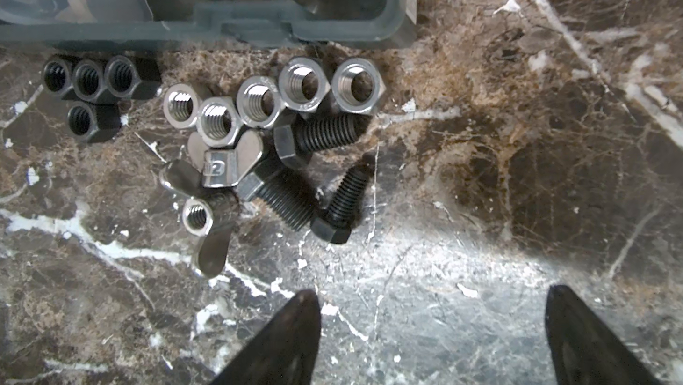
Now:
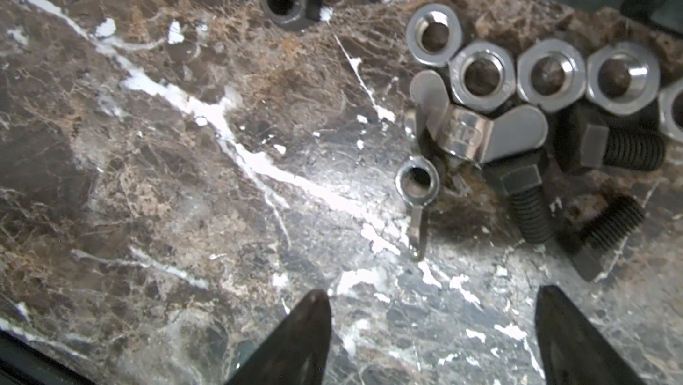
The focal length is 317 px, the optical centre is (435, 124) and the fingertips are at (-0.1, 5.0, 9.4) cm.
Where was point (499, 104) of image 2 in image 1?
[234, 137]
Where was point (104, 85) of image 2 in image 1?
out of view
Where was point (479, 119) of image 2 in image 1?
[226, 153]
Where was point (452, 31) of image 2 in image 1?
[193, 99]
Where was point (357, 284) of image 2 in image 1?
[209, 318]
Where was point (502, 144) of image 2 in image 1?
[243, 164]
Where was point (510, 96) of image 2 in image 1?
[239, 128]
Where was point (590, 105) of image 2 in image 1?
[289, 112]
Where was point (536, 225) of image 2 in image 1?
[285, 217]
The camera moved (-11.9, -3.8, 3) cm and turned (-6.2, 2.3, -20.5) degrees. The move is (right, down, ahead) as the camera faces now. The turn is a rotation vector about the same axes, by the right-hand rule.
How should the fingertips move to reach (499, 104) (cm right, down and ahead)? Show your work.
Match in image 1: (234, 137)
Lens distortion: small
Without the rotation = (234, 137) rotated by (6.2, -2.3, 20.5) degrees = (228, 27)
Shift in x = 228 - 499 = -271 px
Pixels from centre = 228 - 435 = -207 px
Depth = (focal length * move right - pixels from centre * move ahead) / shift = (317 * (-11.9) - (-207) * 3) / (-271) = (-3772.3 - (-621)) / (-271) = -3151.3 / (-271) = 11.6 cm
Right of the camera = (x - centre x) * depth / focal length = (499 - 435) * 11.6 / 317 = 2.3 cm
Down from the camera = (y - centre y) * depth / focal length = (104 - 124) * 11.6 / 317 = -0.7 cm
From the fingertips = (right, down, depth) - fingertips = (2.3, -0.7, 11.6) - (-0.1, 5.0, 9.4) = (2.4, -5.7, 2.2) cm
Between the fingers? no
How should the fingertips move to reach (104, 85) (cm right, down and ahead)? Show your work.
Match in image 1: out of view, so can't triangulate
Depth ≈ 15.7 cm
Right of the camera ≈ -16.5 cm
Down from the camera ≈ -1.8 cm
From the fingertips = (right, down, depth) - fingertips = (-16.5, -1.8, 15.7) - (-0.1, 5.0, 9.4) = (-16.4, -6.8, 6.3) cm
Between the fingers? no
